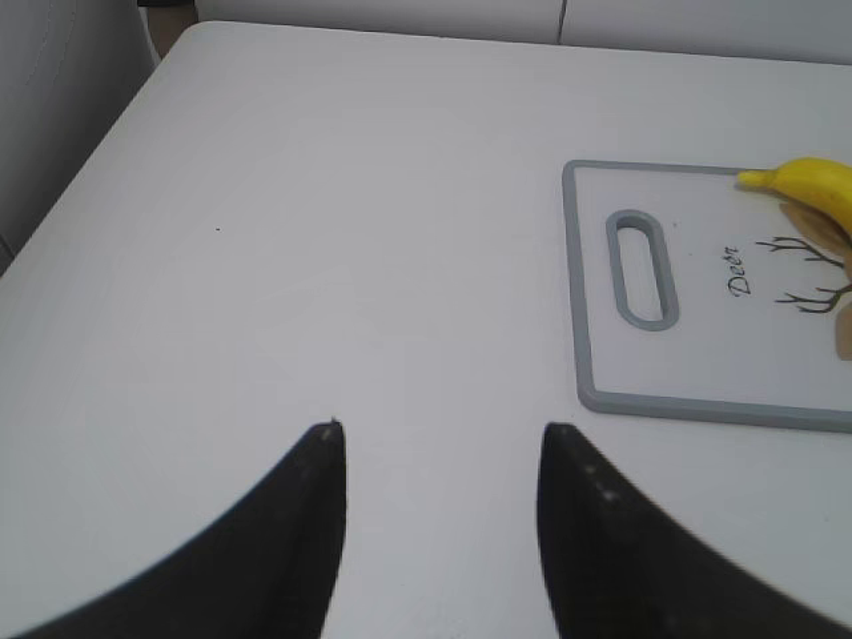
> Project the fingertip-to-handle at (629, 218) vector onto the approach axis: how long is it?
A. 376 mm
B. 182 mm
A.
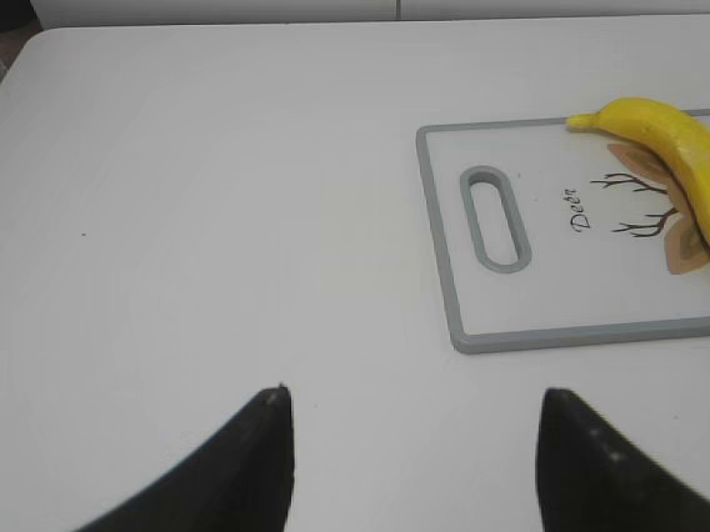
> Project the fingertip-to-banana at (701, 165) vector onto the approach axis: how long is it?
A. 707 mm
B. 502 mm
C. 356 mm
D. 995 mm
C.
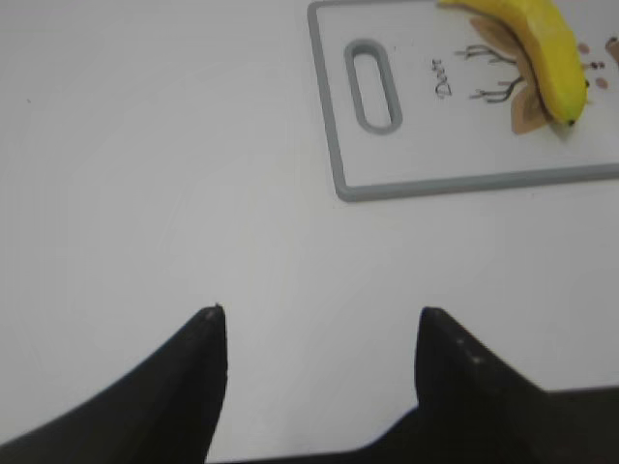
> Project the fingertip-to-banana at (536, 21) vector onto the approach axis: how long is it?
A. 364 mm
B. 610 mm
A.
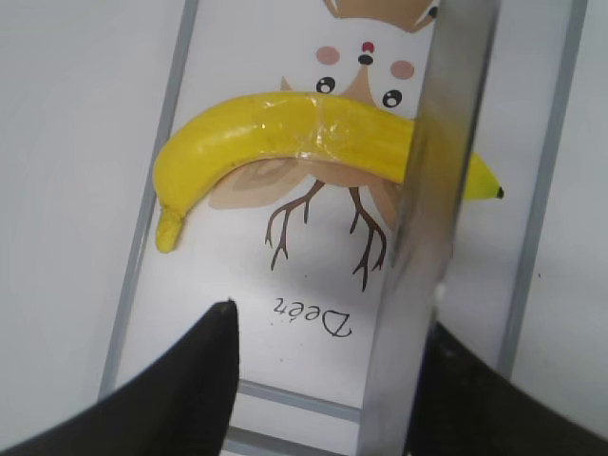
> Project the fingertip-to-banana at (243, 130) vector onto the approach axis: how long is it?
A. 65 mm
B. 133 mm
C. 558 mm
D. 273 mm
B.
